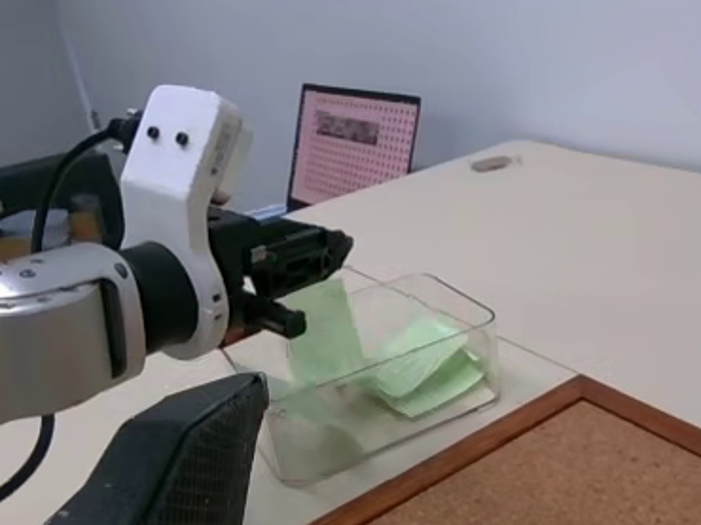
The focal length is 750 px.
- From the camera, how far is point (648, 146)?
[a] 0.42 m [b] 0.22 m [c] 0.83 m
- [c] 0.83 m
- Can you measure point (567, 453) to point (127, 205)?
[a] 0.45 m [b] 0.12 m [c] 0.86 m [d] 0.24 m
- [d] 0.24 m
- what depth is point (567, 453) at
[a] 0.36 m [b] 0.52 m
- [a] 0.36 m
